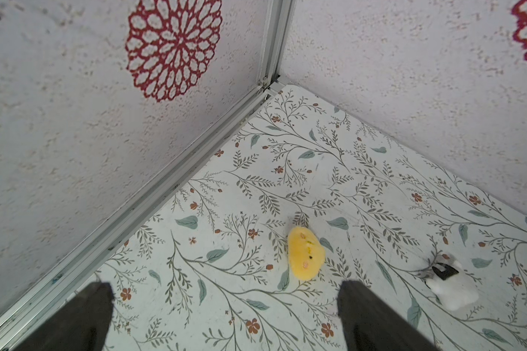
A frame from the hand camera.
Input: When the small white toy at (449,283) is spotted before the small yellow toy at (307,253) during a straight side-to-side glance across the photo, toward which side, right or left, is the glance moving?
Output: left
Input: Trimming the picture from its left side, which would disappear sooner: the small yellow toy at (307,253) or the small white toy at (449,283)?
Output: the small yellow toy
